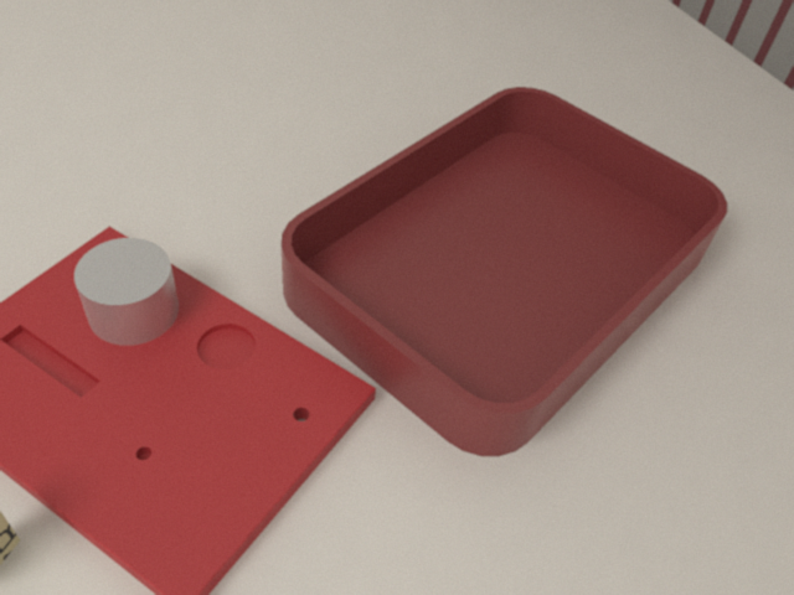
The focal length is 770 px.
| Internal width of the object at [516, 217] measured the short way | 0.131 meters |
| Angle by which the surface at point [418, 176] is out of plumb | 0 deg |
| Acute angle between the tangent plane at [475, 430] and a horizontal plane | 90 deg |
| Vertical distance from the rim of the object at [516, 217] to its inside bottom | 0.028 meters |
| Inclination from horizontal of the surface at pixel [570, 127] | 90 deg |
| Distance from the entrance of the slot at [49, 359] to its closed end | 0.004 meters |
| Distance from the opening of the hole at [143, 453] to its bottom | 0.005 meters |
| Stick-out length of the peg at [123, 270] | 0.026 meters |
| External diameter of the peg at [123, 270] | 0.038 meters |
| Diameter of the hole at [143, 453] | 0.006 meters |
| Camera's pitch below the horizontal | 49 deg |
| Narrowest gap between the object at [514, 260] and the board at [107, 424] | 0.006 meters |
